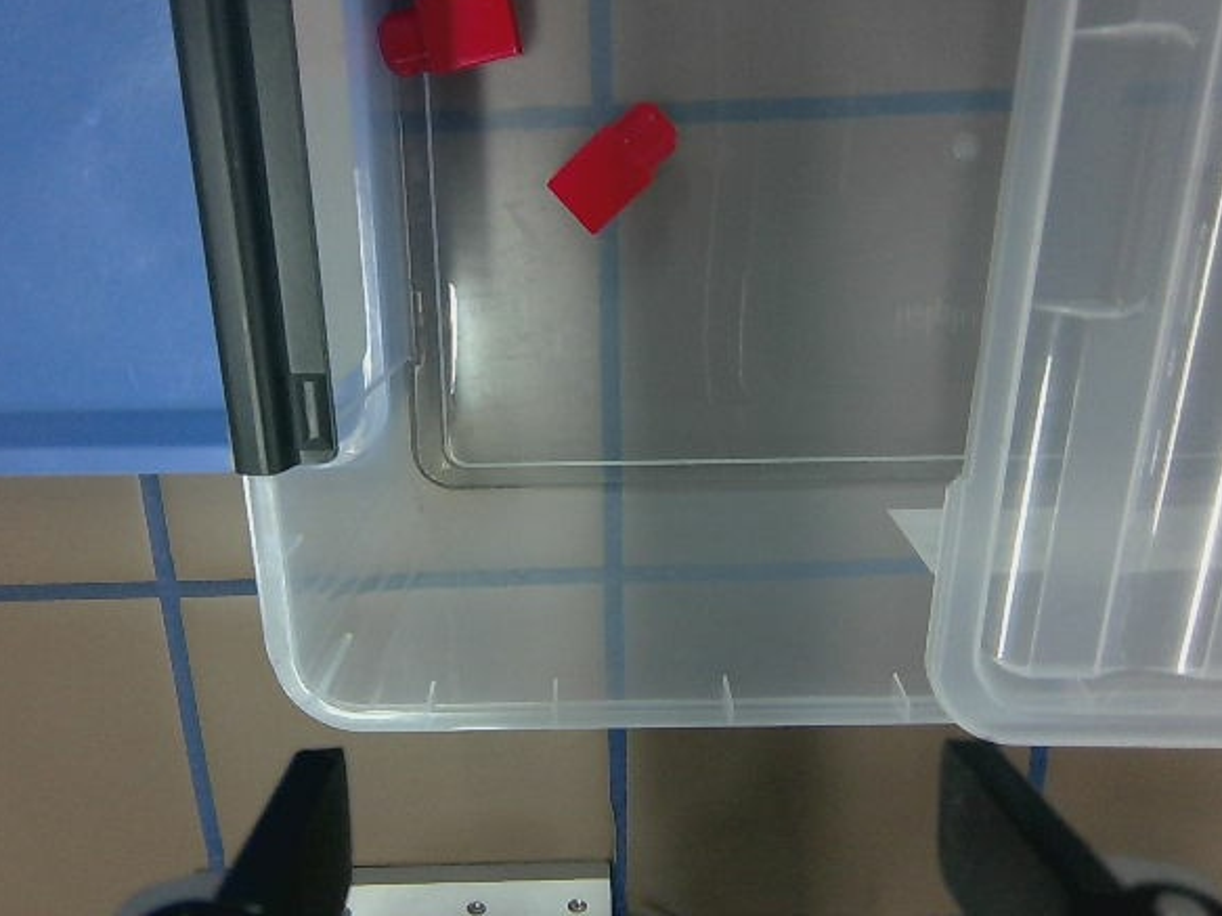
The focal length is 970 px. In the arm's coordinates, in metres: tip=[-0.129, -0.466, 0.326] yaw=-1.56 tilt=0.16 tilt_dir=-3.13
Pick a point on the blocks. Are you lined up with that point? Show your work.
Blocks: at (615, 164)
Where the gripper would land: (591, 353)
Gap right in the image ~ 0.011 m
Gap up in the image ~ 0.091 m
Image right, in the arm's axes = (cos(yaw), sin(yaw)) = (cos(-1.56), sin(-1.56)) = (0.011, -1.000)
Image up, in the arm's axes = (-sin(yaw), cos(yaw)) = (1.000, 0.011)
Move = gap right * image right + gap up * image up = 0.011 * (0.011, -1.000) + 0.091 * (1.000, 0.011) = (0.091, -0.010) m
Goal = tip + move = (-0.129, -0.466) + (0.091, -0.010) = (-0.038, -0.476) m
Distance to move = sqrt(0.091**2 + (-0.010)**2) = 0.092 m
Lined up (within 0.02 m)? 0.092 >= 0.02, so no
